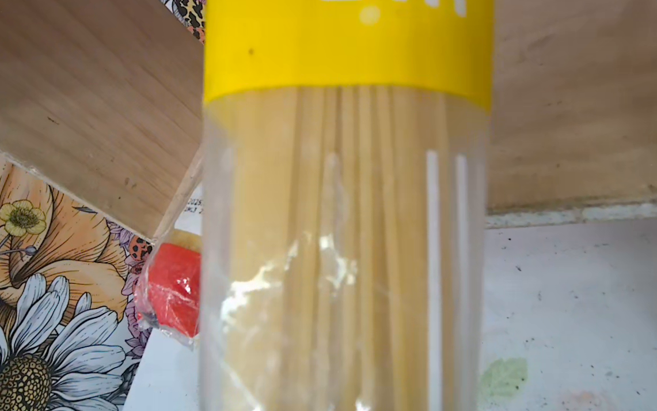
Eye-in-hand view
point (643, 150) depth (centimeters)	14.0
closest between point (84, 111) and point (619, 24)	point (619, 24)
distance from camera to point (603, 63) (centimeters)	16.8
distance from point (41, 286) to point (21, 213) (centimeters)	11.8
point (41, 286) camera range (centimeters)	64.4
